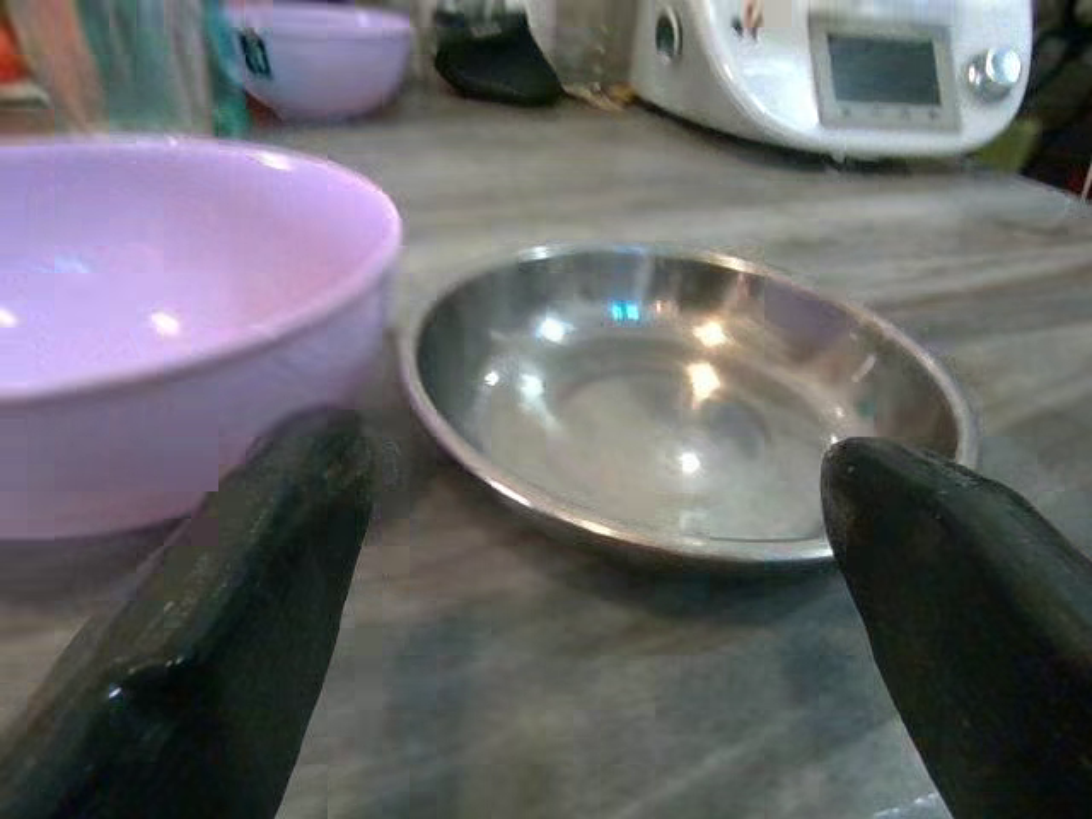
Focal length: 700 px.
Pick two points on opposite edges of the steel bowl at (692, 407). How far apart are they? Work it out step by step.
True size ≈ 14.6 cm
Opposite edges: (403, 372), (976, 443)
Size in the image = √((976 - 403)² + (443 - 372)²) = 577 px
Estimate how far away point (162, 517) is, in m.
0.133
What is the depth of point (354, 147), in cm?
43.9
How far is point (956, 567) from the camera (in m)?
0.071
